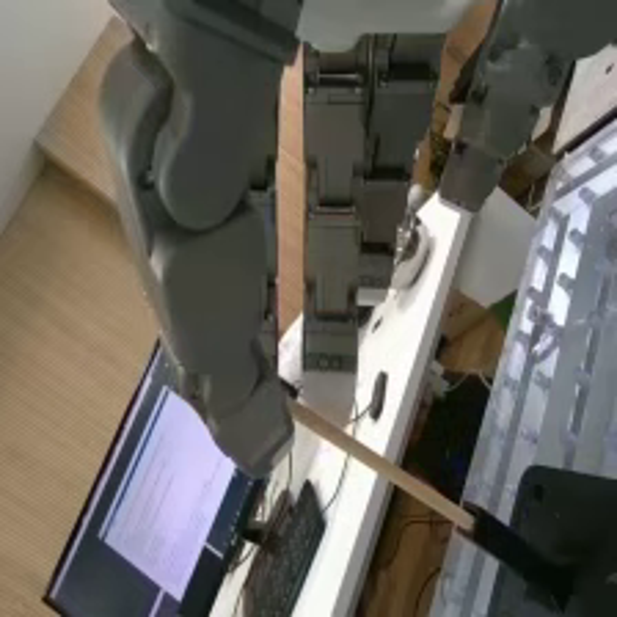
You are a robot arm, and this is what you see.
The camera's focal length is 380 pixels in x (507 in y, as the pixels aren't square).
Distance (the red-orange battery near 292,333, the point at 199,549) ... red-orange battery not visible
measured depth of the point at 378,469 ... 0.14 m
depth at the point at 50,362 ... 2.35 m
